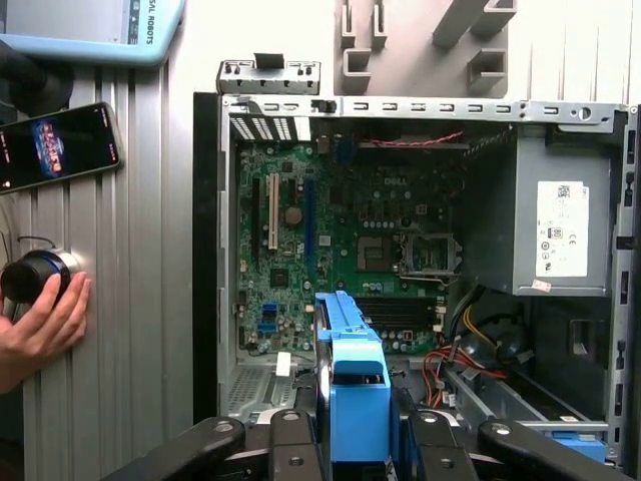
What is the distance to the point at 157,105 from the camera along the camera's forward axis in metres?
0.467

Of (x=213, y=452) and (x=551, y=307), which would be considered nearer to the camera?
(x=213, y=452)

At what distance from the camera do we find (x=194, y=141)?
11.79 inches

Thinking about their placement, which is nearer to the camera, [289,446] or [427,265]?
[289,446]

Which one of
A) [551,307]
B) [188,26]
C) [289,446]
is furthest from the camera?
[188,26]

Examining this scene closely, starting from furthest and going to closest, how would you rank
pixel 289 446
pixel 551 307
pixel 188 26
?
1. pixel 188 26
2. pixel 551 307
3. pixel 289 446

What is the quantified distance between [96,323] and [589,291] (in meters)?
0.519

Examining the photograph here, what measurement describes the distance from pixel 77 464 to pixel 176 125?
43.0 cm

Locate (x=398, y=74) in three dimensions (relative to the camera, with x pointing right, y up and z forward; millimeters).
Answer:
(91, 201, 464)

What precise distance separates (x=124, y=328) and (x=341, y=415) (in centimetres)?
42.3

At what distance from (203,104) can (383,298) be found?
0.281 m

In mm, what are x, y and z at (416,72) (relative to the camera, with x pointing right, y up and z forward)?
(113, 203, 465)

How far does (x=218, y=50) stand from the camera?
46.6cm

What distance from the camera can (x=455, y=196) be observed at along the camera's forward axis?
0.453m

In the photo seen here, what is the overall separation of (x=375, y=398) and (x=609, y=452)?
0.309 meters

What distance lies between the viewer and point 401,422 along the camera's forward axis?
0.389 ft

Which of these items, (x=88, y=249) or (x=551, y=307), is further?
(x=88, y=249)

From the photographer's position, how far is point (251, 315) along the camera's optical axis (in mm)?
461

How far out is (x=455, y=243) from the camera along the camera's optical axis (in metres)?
0.436

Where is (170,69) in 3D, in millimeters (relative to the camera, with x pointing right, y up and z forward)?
(-177, 208, 466)

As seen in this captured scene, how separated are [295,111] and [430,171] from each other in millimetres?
210

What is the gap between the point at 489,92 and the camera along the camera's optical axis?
467 mm

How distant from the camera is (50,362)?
46.8cm
